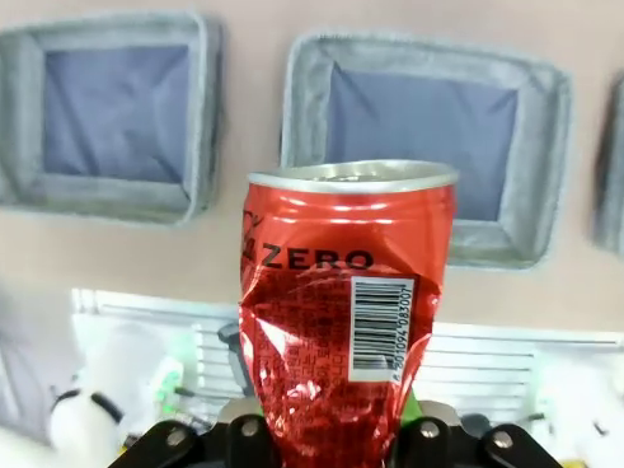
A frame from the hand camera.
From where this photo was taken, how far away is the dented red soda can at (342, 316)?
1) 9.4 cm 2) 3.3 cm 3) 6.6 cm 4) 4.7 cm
1) 9.4 cm
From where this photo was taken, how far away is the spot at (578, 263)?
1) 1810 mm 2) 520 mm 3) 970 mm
2) 520 mm
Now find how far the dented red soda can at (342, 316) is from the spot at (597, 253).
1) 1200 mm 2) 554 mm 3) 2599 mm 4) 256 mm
2) 554 mm
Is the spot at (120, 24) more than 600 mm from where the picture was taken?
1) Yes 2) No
2) No
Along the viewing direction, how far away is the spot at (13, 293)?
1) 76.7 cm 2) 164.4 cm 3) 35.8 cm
2) 164.4 cm
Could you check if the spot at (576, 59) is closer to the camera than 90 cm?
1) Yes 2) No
1) Yes
